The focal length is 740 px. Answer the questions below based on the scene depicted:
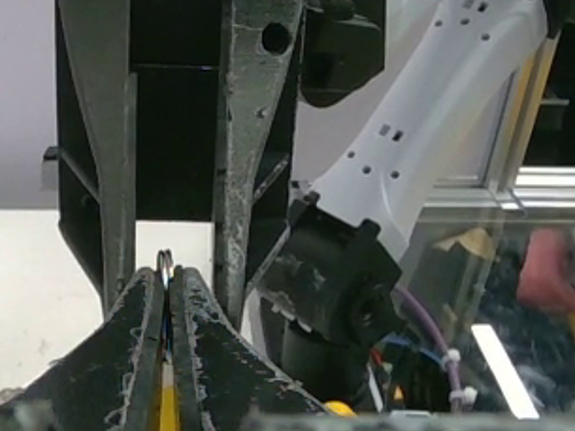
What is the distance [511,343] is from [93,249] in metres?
0.507

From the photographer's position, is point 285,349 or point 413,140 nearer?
point 413,140

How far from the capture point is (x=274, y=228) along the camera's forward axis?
0.747 feet

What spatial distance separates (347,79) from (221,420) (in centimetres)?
27.5

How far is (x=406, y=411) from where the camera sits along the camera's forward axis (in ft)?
1.804

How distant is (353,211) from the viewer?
18.92 inches

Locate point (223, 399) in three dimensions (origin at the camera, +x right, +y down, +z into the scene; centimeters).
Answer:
(-0.7, 2.0, 8.2)

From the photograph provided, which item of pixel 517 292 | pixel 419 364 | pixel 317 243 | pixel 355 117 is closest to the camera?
pixel 317 243

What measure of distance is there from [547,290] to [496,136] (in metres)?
0.192

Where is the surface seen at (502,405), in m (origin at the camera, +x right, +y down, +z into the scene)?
(0.155, 0.140, 0.577)

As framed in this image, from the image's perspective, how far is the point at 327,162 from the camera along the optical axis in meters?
0.832

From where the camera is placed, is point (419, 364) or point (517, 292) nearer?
point (419, 364)

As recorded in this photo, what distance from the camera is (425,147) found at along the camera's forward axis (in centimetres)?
48.6

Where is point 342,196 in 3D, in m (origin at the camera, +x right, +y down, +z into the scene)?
(0.034, -0.012, 0.488)

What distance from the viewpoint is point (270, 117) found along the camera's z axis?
18.6 cm

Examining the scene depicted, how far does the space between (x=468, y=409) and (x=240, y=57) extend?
0.444 metres

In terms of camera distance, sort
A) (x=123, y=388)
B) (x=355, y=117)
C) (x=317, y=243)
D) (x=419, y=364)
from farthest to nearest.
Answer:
(x=355, y=117)
(x=419, y=364)
(x=317, y=243)
(x=123, y=388)

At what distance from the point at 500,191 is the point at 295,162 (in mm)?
224

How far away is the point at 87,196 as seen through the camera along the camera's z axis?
206mm

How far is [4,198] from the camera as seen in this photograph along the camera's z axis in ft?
2.530

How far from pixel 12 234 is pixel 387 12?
466 mm

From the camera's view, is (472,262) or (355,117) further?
(355,117)

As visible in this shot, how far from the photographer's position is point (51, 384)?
0.278ft
